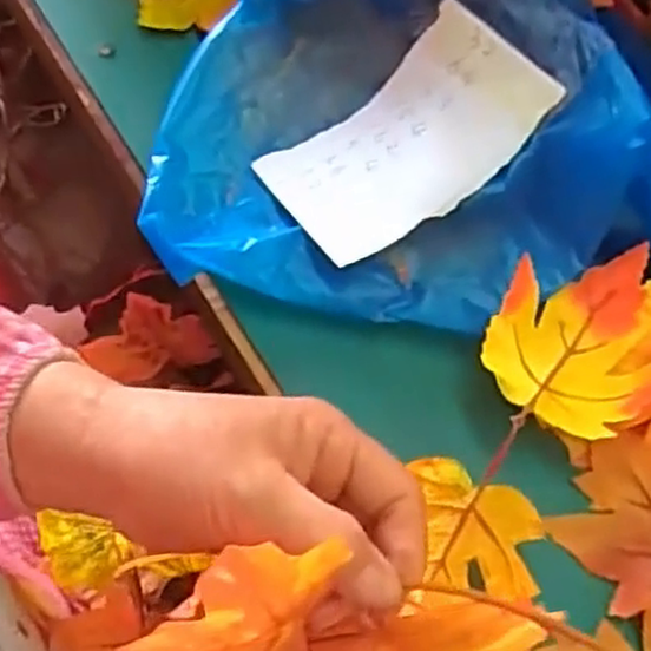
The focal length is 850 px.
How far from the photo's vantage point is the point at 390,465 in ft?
0.96

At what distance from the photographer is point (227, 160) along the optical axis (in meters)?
0.45

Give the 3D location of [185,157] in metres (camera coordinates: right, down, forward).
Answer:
(-0.073, -0.087, 0.437)

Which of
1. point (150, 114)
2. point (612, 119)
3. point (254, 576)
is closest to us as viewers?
point (254, 576)

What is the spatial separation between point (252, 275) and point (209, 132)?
8.9cm

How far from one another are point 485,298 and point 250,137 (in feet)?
0.50

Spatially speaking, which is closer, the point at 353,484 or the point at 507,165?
the point at 353,484

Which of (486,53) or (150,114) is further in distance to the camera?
(150,114)

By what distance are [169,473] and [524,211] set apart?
0.743 ft

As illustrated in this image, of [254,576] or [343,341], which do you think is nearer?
[254,576]

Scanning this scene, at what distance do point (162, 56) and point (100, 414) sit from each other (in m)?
0.29

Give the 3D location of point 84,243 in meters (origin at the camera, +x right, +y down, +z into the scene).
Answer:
(-0.386, -0.131, 1.342)

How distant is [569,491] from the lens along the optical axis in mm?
398

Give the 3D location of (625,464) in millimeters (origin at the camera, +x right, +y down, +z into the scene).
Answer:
(136, 63, 397)

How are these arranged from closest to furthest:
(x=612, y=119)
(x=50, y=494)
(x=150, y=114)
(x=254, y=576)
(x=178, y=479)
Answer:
(x=254, y=576)
(x=178, y=479)
(x=50, y=494)
(x=612, y=119)
(x=150, y=114)

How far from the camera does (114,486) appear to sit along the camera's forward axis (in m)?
0.28

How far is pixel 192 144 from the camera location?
0.44 metres

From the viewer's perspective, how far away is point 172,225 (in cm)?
42.0

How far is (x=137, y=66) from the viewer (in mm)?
502

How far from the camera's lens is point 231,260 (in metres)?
0.41

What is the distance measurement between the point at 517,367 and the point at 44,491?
8.45 inches

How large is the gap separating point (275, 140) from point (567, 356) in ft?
0.61

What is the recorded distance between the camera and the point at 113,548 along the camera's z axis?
16.00 inches
